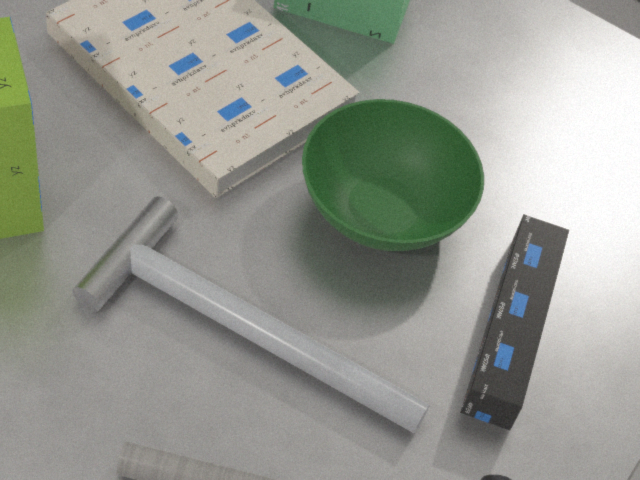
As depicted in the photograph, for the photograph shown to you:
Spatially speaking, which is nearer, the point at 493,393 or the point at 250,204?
the point at 493,393

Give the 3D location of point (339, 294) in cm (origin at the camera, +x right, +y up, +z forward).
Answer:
(1.6, -4.5, 102.5)

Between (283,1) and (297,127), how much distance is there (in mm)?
173

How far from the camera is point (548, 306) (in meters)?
0.996

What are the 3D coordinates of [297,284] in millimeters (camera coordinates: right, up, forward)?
(-19, -37, 1026)

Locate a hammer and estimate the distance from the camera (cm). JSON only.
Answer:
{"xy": [235, 314], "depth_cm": 97.4}

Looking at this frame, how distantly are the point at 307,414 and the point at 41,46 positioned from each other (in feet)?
1.449

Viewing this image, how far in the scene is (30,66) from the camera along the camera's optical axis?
1.131m

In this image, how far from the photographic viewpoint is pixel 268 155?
1.088m

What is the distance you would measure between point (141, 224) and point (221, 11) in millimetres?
260

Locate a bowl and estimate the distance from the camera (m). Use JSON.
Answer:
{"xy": [392, 174], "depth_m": 1.102}

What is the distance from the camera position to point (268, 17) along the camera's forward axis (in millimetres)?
1168

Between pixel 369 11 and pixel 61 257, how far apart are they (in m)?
0.385

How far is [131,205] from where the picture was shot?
1053 millimetres

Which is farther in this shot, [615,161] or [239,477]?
[615,161]

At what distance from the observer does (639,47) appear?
124.5cm

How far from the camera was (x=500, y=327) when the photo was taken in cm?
97.9

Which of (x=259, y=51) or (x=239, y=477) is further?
(x=259, y=51)

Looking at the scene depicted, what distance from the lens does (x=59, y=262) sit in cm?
101.0
